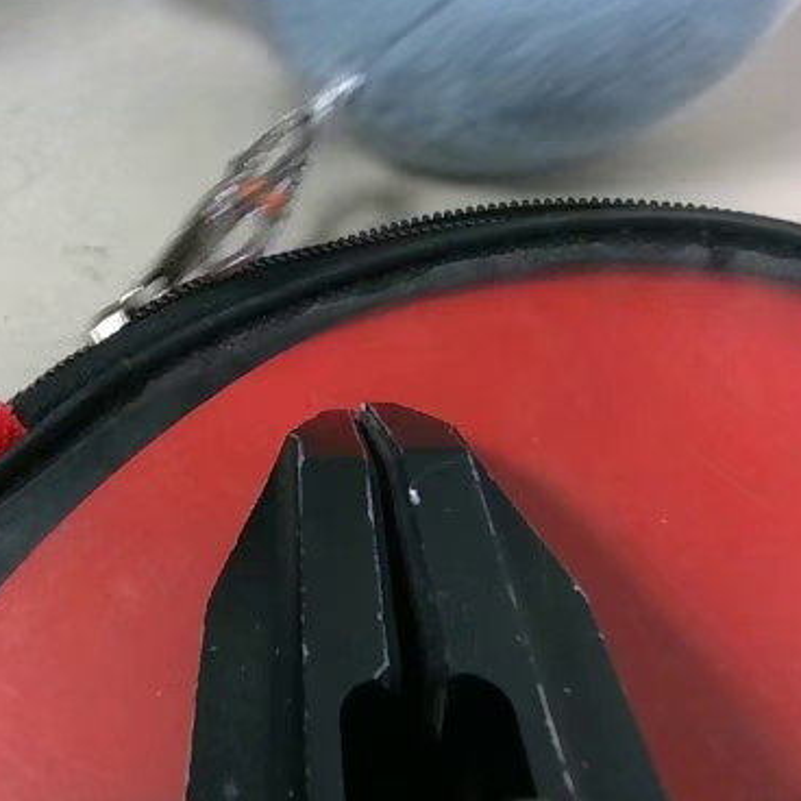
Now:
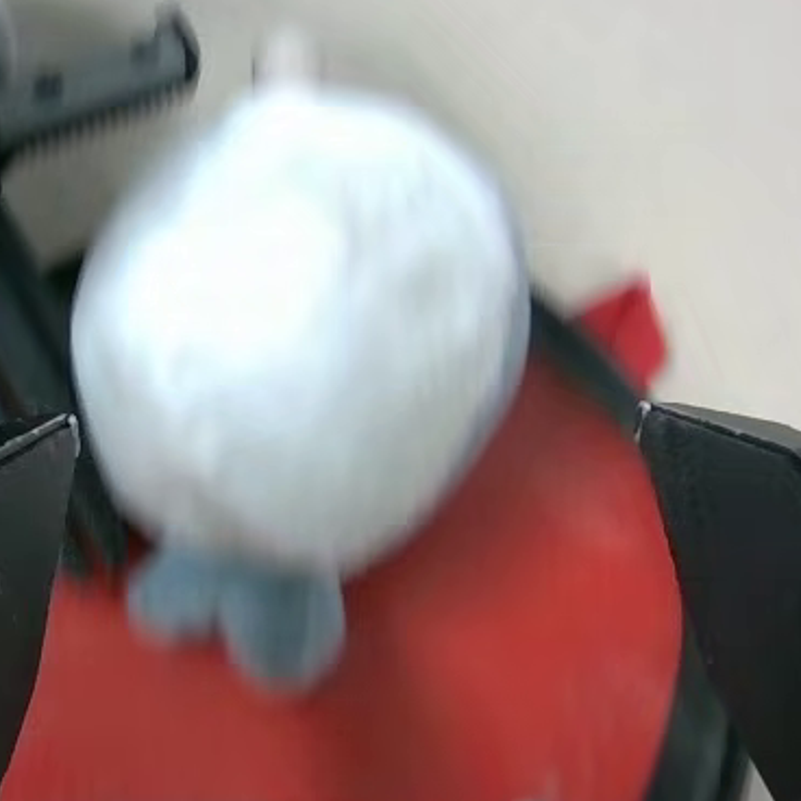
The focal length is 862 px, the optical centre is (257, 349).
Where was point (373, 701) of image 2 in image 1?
out of view
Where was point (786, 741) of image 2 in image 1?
on the gripper
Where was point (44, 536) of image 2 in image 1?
on the gripper
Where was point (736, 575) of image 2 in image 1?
on the gripper
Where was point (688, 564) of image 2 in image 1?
on the gripper
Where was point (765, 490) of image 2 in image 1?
on the gripper
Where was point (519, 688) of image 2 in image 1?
out of view
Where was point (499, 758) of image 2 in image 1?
out of view
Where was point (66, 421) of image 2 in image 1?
on the gripper
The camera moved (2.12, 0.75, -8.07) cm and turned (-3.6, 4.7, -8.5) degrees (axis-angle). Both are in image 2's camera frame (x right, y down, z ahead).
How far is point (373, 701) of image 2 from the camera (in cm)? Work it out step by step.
In image 1: out of view, so can't triangulate
Estimated depth ≈ 15.5 cm
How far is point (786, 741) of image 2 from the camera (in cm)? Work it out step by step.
In image 1: it moves with the camera, so can't triangulate
Estimated depth ≈ 7.4 cm
